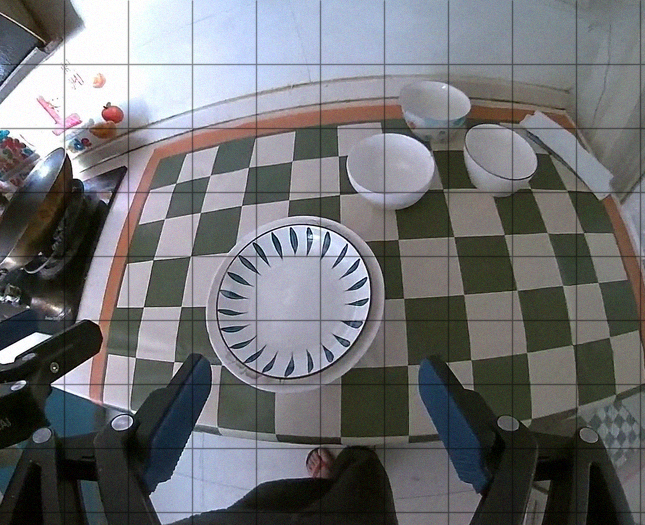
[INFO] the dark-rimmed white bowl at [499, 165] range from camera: 416 millimetres
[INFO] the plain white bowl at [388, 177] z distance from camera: 428 millimetres
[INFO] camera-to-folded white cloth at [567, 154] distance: 405 millimetres
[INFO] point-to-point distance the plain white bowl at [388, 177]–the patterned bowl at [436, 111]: 168 millimetres
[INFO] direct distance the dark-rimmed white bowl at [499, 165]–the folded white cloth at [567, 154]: 167 millimetres
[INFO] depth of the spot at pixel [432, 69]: 480 millimetres
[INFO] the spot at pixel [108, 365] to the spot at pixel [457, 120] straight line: 660 millimetres
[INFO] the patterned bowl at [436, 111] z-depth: 458 millimetres
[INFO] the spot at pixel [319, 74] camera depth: 511 millimetres
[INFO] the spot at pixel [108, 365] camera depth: 394 millimetres
